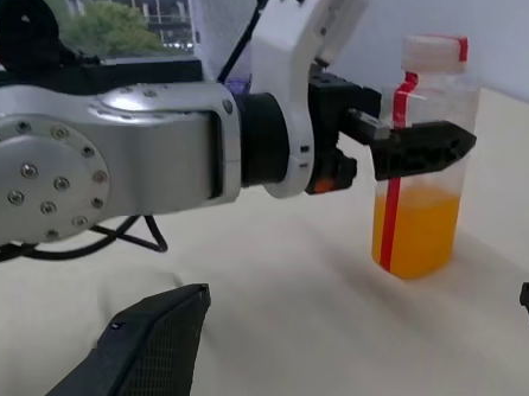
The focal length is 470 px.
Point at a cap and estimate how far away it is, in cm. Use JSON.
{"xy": [428, 52], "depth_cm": 26.2}
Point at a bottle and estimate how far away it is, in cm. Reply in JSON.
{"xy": [415, 206], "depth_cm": 30.7}
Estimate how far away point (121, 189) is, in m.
0.21
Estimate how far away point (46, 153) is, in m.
0.19
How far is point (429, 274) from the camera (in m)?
0.36
